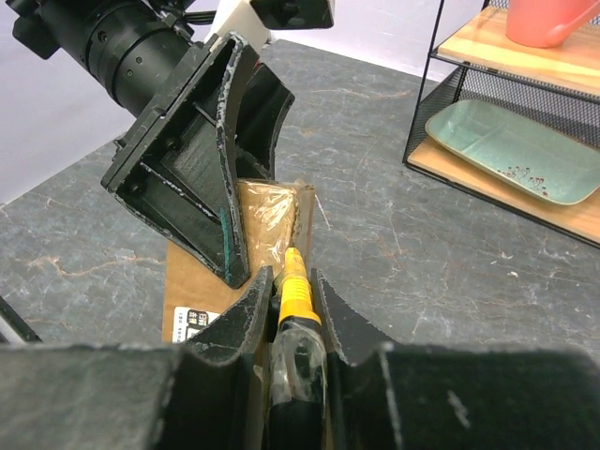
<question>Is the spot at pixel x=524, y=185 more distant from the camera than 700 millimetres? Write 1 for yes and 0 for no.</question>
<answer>0</answer>
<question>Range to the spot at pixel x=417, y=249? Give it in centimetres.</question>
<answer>42.6 centimetres</answer>
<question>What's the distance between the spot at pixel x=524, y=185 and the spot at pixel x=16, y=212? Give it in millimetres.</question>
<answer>667 millimetres</answer>
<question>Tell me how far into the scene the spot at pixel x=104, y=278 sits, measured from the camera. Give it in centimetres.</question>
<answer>41.8 centimetres</answer>
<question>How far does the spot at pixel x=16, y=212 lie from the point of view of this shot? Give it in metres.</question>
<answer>0.496 metres</answer>
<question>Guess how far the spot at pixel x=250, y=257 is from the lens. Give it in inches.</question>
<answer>7.7 inches</answer>
